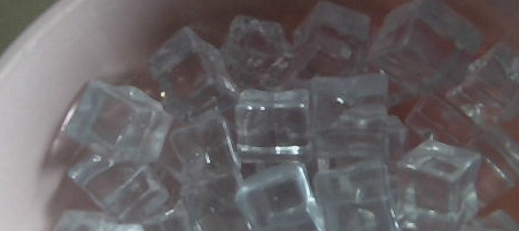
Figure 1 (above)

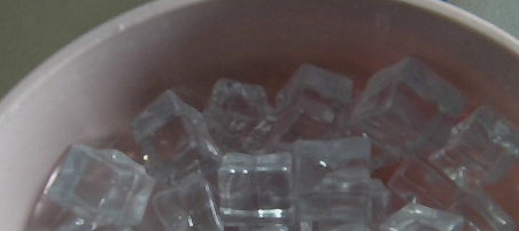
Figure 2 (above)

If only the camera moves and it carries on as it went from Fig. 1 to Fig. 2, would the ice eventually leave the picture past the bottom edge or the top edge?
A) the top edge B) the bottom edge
B
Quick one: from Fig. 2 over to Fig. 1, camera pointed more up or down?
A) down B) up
A
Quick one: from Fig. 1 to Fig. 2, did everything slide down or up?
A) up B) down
B
